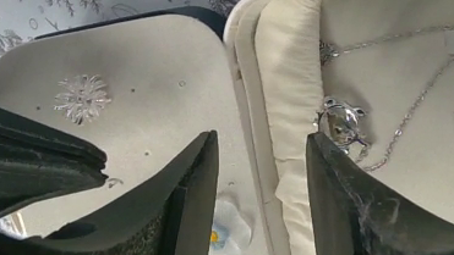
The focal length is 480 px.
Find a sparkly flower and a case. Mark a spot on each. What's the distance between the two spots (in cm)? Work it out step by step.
Sparkly flower: at (85, 96), depth: about 18.9 cm
Case: at (180, 82), depth: about 18.3 cm
Offset in the image plane: about 3.9 cm
Depth offset = 18.9 - 18.3 = 0.6 cm
Distance = sqrt(offset in the image plane^2 + depth offset^2) = sqrt(3.9^2 + 0.6^2) = 3.9 cm
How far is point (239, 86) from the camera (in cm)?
17.9
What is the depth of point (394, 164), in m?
0.166
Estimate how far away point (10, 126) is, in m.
0.140
